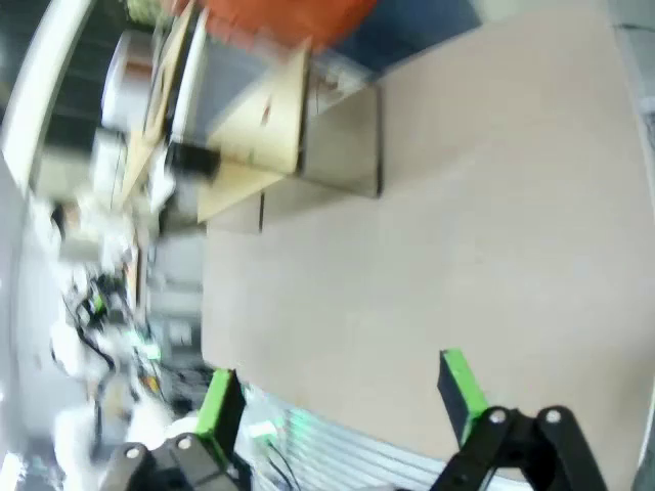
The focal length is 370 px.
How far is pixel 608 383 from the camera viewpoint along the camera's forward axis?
0.26 metres

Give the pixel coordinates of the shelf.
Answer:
[257, 123]

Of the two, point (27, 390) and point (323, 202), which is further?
point (27, 390)

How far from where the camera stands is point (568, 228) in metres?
0.33

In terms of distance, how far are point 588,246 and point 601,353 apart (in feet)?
0.35

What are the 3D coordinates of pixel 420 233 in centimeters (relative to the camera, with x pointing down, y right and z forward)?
(-3.4, 14.4, 52.6)

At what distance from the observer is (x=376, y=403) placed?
1.867 feet

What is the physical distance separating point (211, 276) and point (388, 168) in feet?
2.68

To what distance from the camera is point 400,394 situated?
1.719 feet

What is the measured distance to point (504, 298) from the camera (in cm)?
39.1

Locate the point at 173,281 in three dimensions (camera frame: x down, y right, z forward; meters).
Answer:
(0.206, -1.228, 2.956)

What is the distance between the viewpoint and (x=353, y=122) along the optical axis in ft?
2.22

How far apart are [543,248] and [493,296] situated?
0.09m

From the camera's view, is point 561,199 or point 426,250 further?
point 426,250

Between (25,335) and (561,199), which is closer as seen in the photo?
(561,199)

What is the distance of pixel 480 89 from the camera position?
0.44 meters

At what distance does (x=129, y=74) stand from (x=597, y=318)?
581mm

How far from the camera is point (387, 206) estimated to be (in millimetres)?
601
